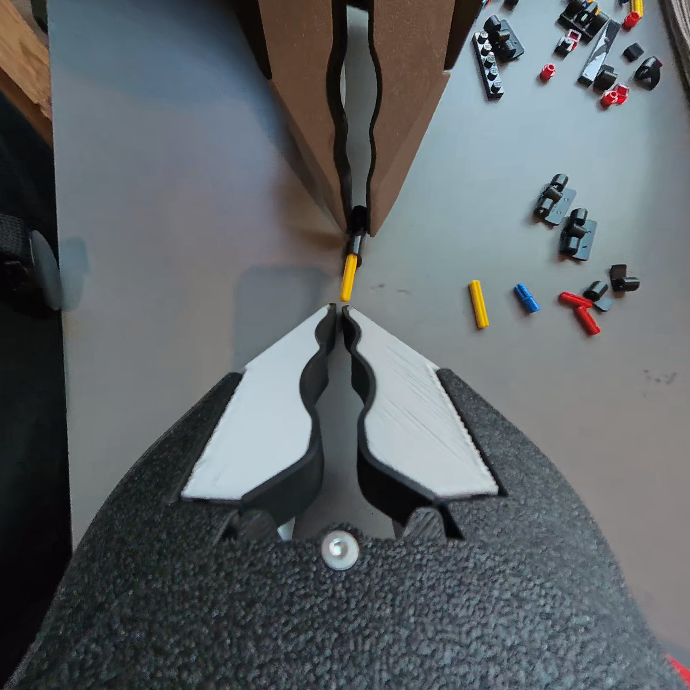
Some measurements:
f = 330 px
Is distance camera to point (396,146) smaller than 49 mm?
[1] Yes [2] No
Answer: [2] No
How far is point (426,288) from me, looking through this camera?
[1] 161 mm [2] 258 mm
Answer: [1] 161 mm
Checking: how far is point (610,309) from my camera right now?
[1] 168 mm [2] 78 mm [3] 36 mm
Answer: [1] 168 mm
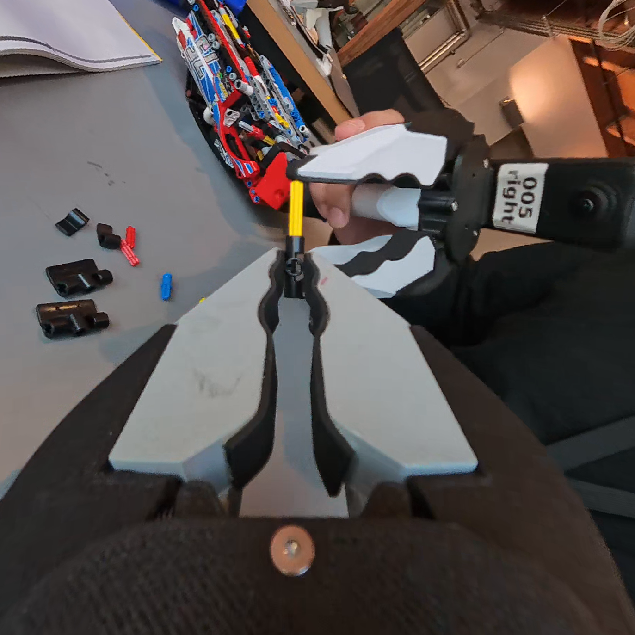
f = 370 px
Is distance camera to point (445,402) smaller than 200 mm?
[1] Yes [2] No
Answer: [1] Yes
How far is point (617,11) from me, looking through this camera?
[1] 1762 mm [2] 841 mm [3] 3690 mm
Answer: [3] 3690 mm
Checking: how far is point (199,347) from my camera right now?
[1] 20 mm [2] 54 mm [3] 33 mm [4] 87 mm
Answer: [4] 87 mm
